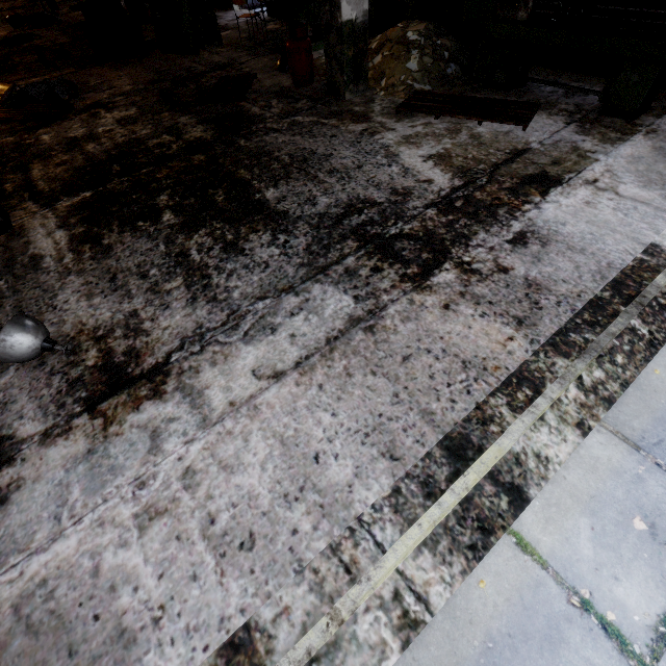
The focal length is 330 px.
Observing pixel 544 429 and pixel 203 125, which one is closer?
pixel 544 429

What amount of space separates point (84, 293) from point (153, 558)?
267 cm

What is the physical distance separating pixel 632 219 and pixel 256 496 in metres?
4.28

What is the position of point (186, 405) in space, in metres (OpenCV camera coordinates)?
(-1.09, 0.54, 2.48)

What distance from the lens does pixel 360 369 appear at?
8.34ft

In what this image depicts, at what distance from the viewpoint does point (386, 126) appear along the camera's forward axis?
5160mm

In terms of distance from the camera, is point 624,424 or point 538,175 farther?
point 538,175

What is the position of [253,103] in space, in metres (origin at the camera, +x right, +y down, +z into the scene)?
(-1.50, -4.33, 6.28)

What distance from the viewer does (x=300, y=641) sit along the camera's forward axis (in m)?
1.62

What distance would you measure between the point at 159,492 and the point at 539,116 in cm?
656

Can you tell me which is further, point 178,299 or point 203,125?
point 203,125

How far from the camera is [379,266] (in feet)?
10.6

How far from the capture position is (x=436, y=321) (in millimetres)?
2766

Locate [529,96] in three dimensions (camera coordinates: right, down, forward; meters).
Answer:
(3.18, -3.84, 5.40)

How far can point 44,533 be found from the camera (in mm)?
2029

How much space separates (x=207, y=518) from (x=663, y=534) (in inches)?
102

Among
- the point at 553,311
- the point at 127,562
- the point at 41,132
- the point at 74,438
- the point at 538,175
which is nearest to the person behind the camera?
the point at 127,562

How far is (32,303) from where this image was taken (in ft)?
10.9

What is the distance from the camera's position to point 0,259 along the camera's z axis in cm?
385

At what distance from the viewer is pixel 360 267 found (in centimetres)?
324

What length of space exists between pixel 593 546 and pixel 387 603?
1185 mm

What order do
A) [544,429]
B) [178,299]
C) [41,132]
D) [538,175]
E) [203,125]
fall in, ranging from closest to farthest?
1. [544,429]
2. [178,299]
3. [538,175]
4. [203,125]
5. [41,132]

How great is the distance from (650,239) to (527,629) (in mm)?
3436
